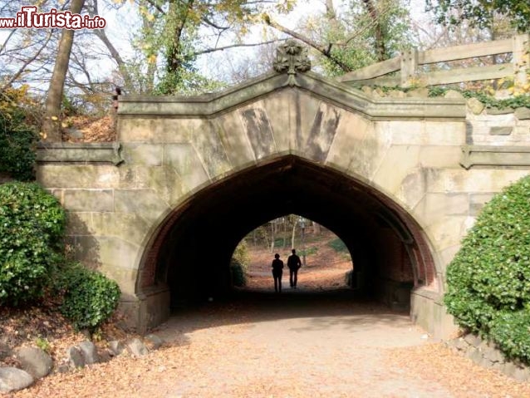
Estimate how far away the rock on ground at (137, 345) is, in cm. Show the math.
Edge pixels: (126, 347), (147, 347)
True size ≈ 28.7 cm
Size in pixels = 147 - 126 = 21 px
Focal length ≈ 600 px
Distance from the camera = focal length · true size / size in pixels = 600 · 28.7 / 21 = 820.0 cm
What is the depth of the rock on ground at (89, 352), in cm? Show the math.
Edge pixels: (84, 341), (94, 363)
True size ≈ 30.8 cm
Size in pixels = √((94 - 84)² + (363 - 341)²) = 24 px
Distance from the camera = focal length · true size / size in pixels = 600 · 30.8 / 24 = 770.0 cm
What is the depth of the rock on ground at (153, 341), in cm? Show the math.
Edge pixels: (144, 341), (163, 341)
True size ≈ 29.9 cm
Size in pixels = 163 - 144 = 19 px
Distance from the camera = focal length · true size / size in pixels = 600 · 29.9 / 19 = 944.2 cm
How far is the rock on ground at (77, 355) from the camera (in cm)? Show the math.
Edge pixels: (75, 346), (75, 368)
True size ≈ 26.0 cm
Size in pixels = 368 - 346 = 22 px
Distance from the camera = focal length · true size / size in pixels = 600 · 26.0 / 22 = 709.1 cm
